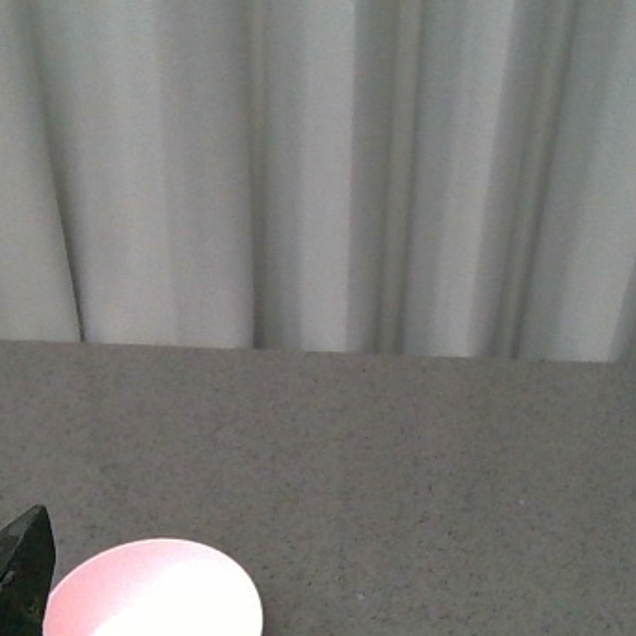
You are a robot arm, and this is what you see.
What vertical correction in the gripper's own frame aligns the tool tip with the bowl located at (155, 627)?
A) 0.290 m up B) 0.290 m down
B
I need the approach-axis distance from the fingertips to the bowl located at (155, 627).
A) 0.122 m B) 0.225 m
B
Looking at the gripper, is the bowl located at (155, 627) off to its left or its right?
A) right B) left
B
